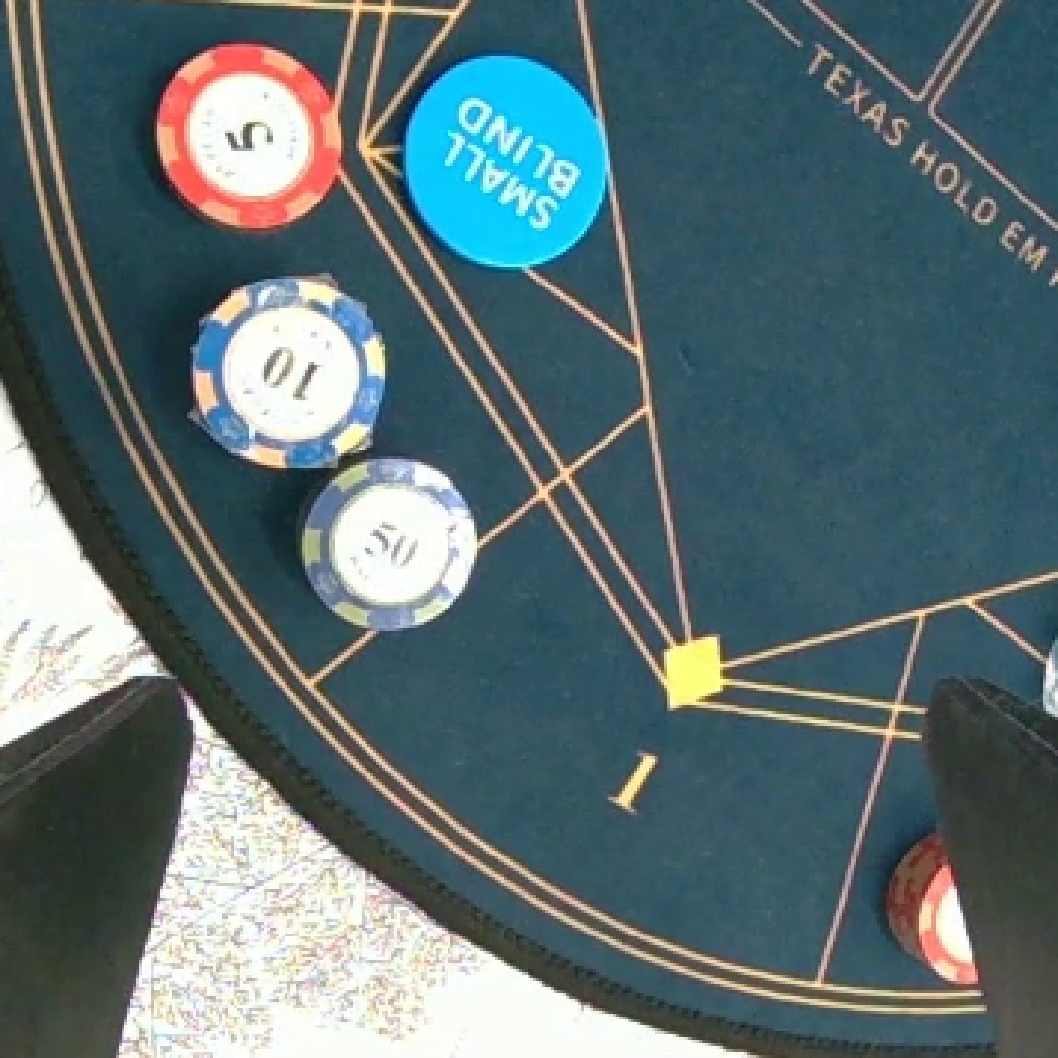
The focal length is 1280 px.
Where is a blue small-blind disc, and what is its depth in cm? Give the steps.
Position in the image: (499, 146)
Opposite edges: (505, 57), (505, 268)
Size in pixels = 268 - 57 = 211 px
Real size: about 5.0 cm
Depth = focal length * real size / size in pixels = 1280 * 5.0 / 211 = 30.3 cm
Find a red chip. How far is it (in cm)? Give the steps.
Position in the image: (247, 117)
Opposite edges: (248, 45), (248, 229)
Size in pixels = 229 - 45 = 184 px
Real size: about 4.0 cm
Depth = focal length * real size / size in pixels = 1280 * 4.0 / 184 = 27.8 cm
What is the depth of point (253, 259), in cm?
29.6
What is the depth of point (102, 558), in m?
0.295
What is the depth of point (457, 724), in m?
0.322
